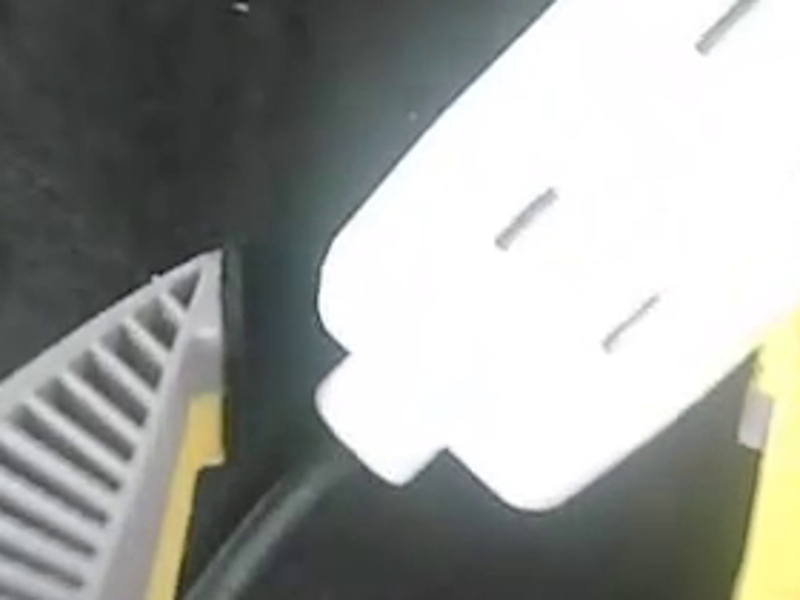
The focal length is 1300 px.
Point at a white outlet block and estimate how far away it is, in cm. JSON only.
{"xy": [718, 115], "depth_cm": 10.1}
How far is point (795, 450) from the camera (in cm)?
9.9
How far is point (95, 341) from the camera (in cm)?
10.7
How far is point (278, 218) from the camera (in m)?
0.12
